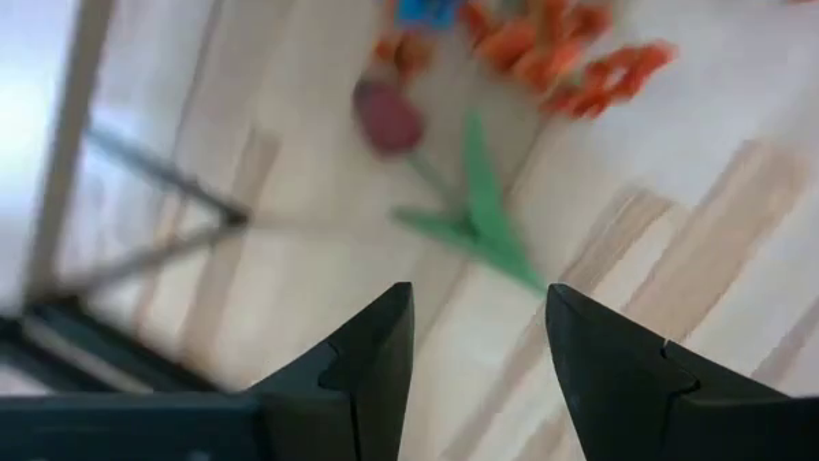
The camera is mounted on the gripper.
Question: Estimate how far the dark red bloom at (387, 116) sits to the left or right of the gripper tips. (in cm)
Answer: 4.0 centimeters left

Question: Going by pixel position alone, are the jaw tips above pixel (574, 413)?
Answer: yes

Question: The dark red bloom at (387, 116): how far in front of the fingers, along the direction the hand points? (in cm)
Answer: 15.3 centimeters

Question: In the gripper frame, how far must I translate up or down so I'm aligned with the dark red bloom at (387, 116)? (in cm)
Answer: 2.9 centimeters up

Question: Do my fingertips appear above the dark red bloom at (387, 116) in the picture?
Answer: no

